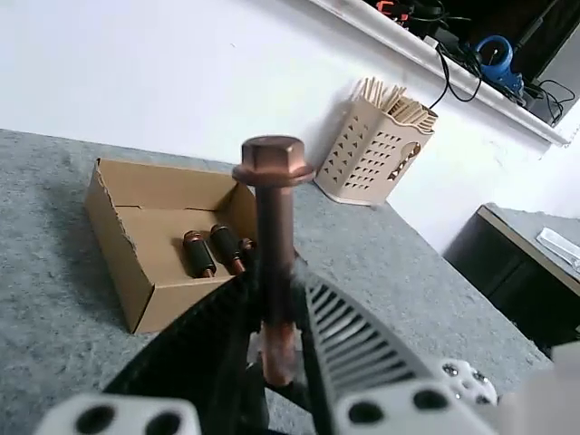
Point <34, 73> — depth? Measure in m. Approx. 0.390 m.
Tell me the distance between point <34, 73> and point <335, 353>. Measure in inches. Approx. 16.8 in.
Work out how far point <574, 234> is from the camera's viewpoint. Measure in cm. Approx. 132.1 cm.
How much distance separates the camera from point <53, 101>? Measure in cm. Approx. 41.4 cm.
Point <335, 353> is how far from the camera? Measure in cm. Approx. 9.0 cm.
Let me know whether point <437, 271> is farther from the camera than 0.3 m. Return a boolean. True
